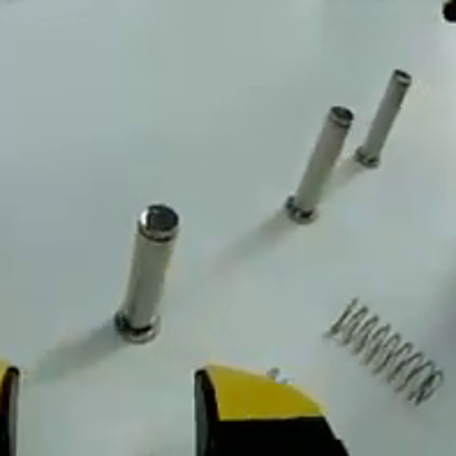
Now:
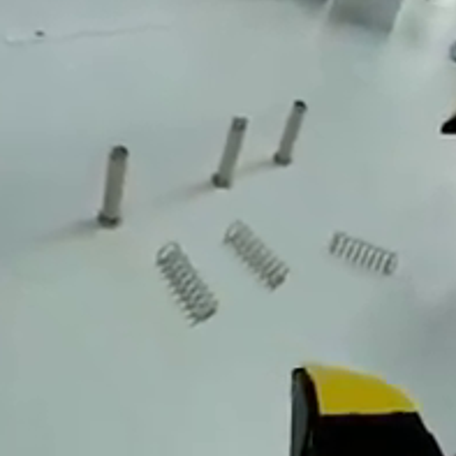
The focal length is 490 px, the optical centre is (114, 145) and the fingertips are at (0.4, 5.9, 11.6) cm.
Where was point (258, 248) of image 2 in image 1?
[387, 341]
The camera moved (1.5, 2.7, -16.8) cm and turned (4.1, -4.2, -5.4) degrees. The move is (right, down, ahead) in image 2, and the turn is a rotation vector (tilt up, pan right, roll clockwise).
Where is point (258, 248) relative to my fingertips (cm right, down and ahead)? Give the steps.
Same point in image 1: (387, 341)
Lens distortion: too large to triangulate
Estimated depth ≈ 32.2 cm
Right of the camera ≈ 9.9 cm
Down from the camera ≈ 7.1 cm
From the fingertips = (right, down, depth) − fingertips = (9.9, 7.1, 32.2) − (0.4, 5.9, 11.6) = (9.5, 1.2, 20.6) cm
Would the fingertips close on that exact spot? no
